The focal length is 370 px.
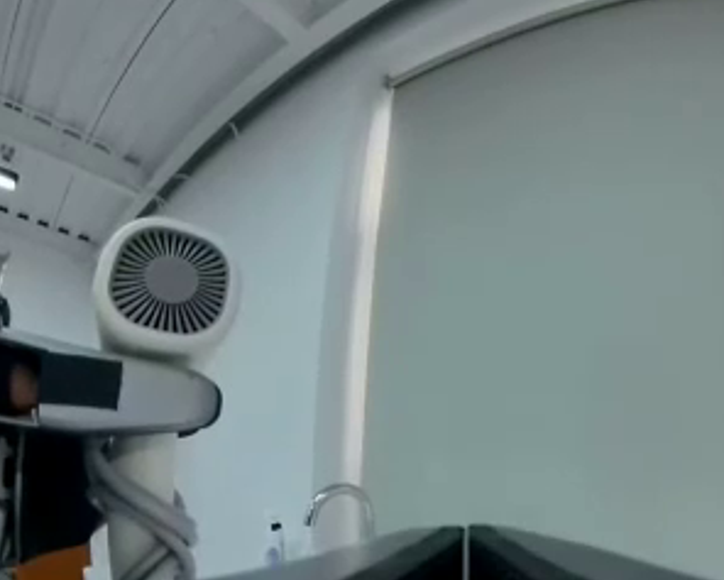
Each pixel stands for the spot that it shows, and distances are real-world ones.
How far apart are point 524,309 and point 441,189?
493 millimetres

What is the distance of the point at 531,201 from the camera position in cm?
90.1

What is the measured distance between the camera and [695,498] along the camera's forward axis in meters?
0.438

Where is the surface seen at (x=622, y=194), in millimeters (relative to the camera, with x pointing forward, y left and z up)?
(742, -612, 254)

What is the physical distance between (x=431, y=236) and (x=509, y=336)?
0.404 metres

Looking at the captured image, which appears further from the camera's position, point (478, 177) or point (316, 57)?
point (316, 57)

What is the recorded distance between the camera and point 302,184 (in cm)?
135.1

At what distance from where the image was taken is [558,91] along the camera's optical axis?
0.968m

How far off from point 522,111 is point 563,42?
34.0cm

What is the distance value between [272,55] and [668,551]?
224.7 centimetres

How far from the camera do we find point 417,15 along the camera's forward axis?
1334mm

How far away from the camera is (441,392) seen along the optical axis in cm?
88.8

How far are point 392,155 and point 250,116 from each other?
104.7cm

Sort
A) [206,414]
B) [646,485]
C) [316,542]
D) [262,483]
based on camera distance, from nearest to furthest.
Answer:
[206,414]
[646,485]
[316,542]
[262,483]

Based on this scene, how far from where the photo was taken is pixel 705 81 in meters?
0.672

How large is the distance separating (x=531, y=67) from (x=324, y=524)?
59.91 inches

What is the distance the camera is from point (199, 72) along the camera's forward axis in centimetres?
181.6

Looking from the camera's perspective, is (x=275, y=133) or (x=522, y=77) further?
(x=275, y=133)

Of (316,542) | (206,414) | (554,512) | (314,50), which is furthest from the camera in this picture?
(314,50)

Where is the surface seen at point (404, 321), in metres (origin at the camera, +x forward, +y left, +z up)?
(1.040, -0.118, -0.089)

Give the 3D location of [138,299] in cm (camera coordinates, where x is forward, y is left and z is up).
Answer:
(17.2, 10.6, -0.3)

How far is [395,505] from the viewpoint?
86.9cm

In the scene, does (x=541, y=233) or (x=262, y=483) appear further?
(x=262, y=483)
